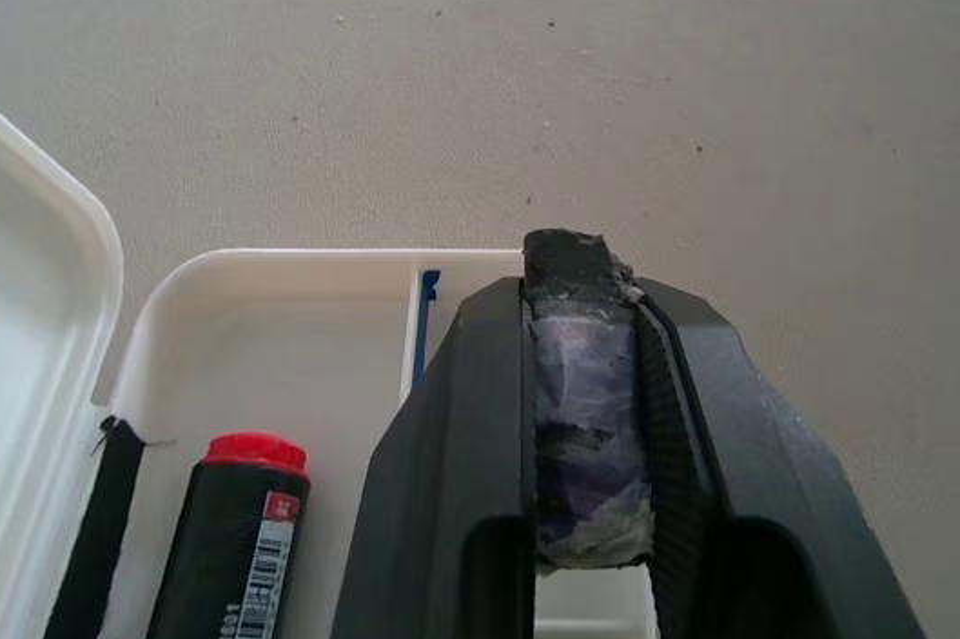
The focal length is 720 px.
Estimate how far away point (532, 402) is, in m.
0.071
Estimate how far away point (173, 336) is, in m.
0.167
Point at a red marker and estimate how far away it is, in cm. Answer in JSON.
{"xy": [229, 543], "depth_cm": 13.5}
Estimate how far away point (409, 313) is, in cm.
16.2
